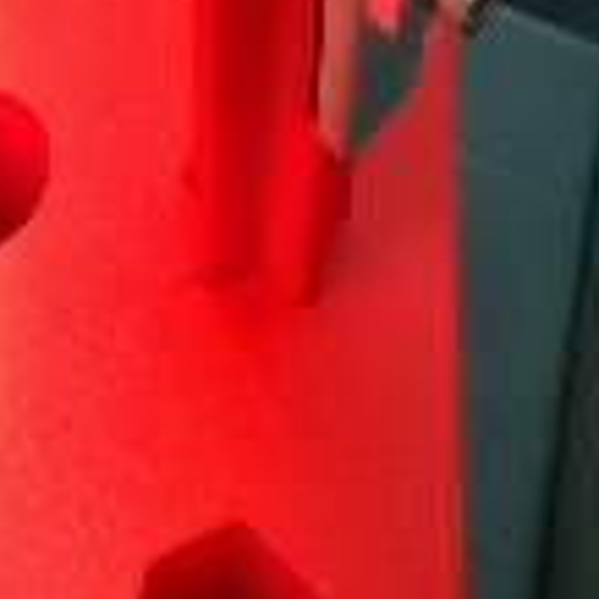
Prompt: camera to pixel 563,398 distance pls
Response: 23.9 cm.

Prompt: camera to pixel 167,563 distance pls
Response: 16.1 cm.

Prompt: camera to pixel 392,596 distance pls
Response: 16.1 cm.

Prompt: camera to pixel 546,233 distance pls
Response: 26.2 cm.

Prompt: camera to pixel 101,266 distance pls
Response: 17.9 cm.

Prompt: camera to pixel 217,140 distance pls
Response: 15.6 cm.

